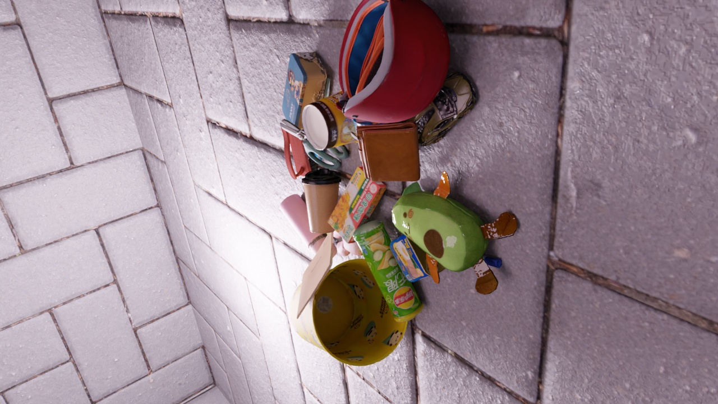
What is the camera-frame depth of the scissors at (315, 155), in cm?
114.6
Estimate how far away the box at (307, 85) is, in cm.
114.4
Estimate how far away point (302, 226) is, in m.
1.34
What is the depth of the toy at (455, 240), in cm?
91.2
